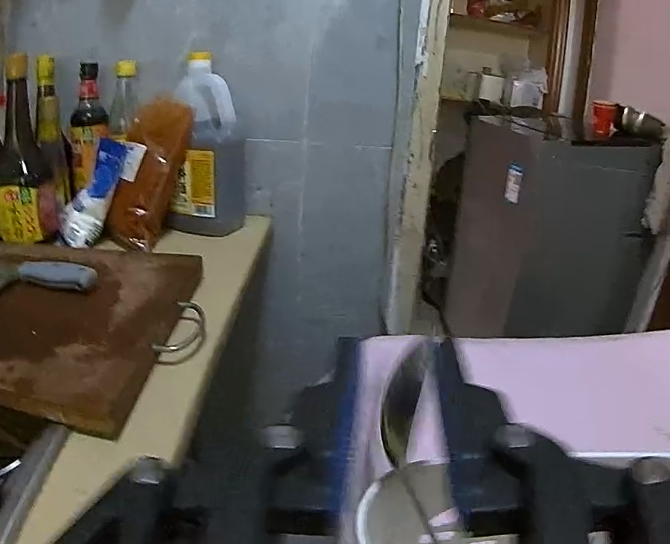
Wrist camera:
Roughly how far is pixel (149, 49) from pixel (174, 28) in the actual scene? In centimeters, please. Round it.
5 centimeters
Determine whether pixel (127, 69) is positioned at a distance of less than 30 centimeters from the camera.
No
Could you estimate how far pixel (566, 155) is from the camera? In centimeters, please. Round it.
100 centimeters
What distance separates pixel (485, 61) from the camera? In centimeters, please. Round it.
180 centimeters
